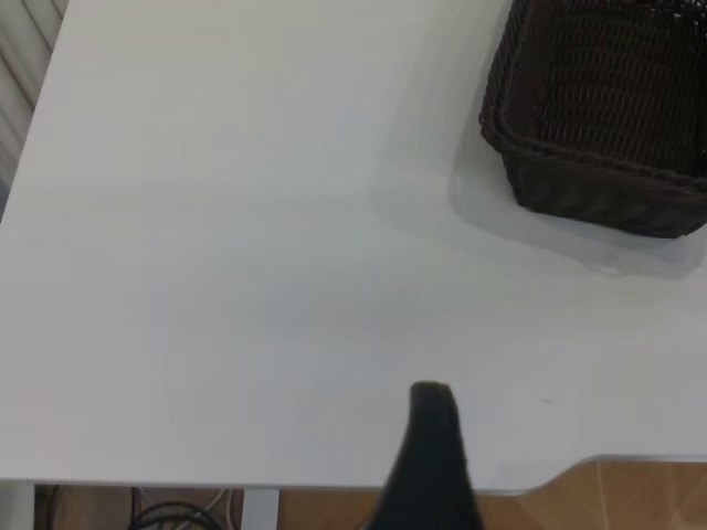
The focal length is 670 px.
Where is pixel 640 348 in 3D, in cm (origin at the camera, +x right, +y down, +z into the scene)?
(20.4, 5.5, 49.9)

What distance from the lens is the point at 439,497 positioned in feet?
0.288

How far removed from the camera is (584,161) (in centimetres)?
44.0

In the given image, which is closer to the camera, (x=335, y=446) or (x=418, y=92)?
(x=335, y=446)

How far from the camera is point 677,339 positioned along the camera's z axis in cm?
50.2

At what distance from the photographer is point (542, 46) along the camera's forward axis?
587mm

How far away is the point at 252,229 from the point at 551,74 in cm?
30.1

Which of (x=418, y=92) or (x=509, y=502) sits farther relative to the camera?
(x=509, y=502)

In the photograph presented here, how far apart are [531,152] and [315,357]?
208 millimetres

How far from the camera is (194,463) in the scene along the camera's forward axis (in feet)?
1.516

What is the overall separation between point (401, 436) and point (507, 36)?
300 millimetres

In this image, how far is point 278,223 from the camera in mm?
546

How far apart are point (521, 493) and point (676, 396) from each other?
0.435 feet

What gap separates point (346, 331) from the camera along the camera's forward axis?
50.5 cm

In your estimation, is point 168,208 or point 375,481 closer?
point 375,481

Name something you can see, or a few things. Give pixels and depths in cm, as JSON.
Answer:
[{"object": "black basket", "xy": [607, 110], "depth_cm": 58.9}]

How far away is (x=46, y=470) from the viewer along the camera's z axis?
460 mm

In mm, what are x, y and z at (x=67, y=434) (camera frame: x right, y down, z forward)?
(-202, 112, 471)
